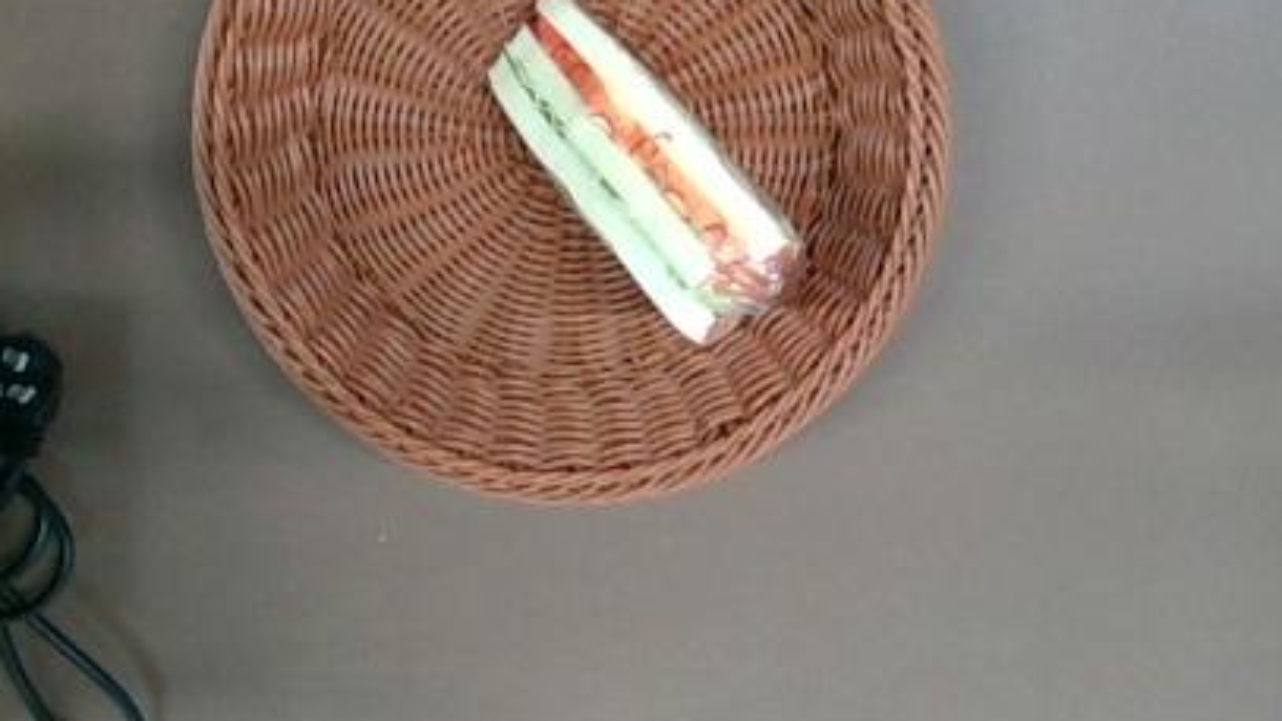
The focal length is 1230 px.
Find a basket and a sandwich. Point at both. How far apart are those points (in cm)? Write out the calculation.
Basket: at (363, 234), depth ~ 52.7 cm
Sandwich: at (644, 168), depth ~ 43.2 cm
Gap in the image plane ~ 11.8 cm
Depth gap = 52.7 - 43.2 = 9.5 cm
Straight-line distance = sqrt(gap in the image plane**2 + depth gap**2) = sqrt(11.8**2 + 9.5**2) = 15.1 cm
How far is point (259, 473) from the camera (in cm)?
57.4
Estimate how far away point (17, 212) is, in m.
0.543
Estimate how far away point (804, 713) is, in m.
0.598
